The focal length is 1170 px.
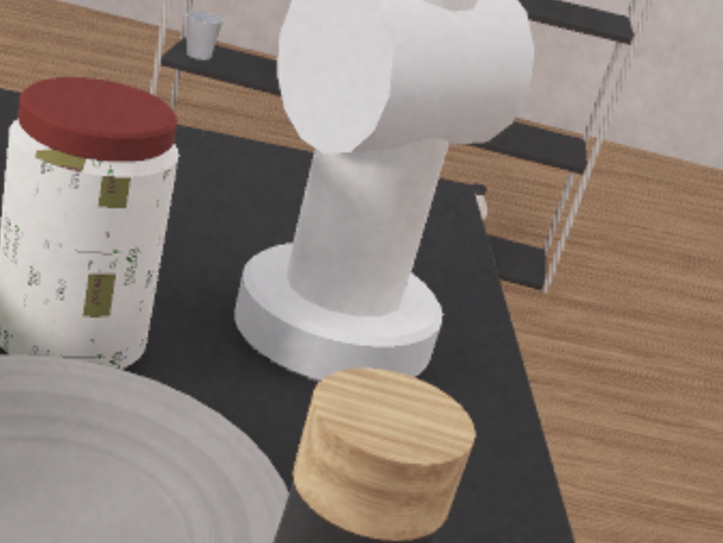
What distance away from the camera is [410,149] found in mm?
630

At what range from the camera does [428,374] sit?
704mm

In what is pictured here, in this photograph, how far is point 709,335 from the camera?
8.034 ft

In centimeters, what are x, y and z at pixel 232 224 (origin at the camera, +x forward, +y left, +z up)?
(83.0, 9.1, 3.4)

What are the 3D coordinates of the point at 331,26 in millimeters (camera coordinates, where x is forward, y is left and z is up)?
(609, 16, 125)

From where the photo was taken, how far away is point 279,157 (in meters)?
0.967

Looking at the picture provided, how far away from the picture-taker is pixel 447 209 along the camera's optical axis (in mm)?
951

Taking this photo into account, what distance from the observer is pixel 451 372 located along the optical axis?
0.713 metres

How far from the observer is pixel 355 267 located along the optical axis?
65.8 cm

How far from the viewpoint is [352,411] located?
209 mm

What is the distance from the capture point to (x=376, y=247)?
65.3 cm
